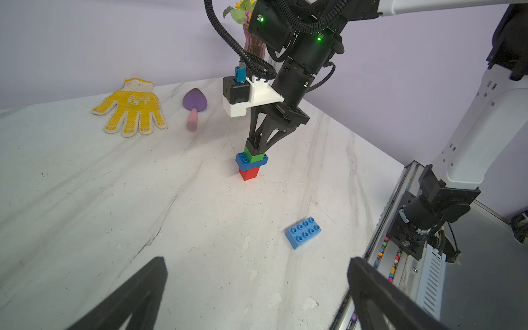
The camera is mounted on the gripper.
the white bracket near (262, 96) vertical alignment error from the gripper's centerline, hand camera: Up: 1.8 inches.
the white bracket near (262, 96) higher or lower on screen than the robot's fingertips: Higher.
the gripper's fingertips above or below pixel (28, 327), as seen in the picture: Above.
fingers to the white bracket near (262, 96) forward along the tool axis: 9.2 inches.
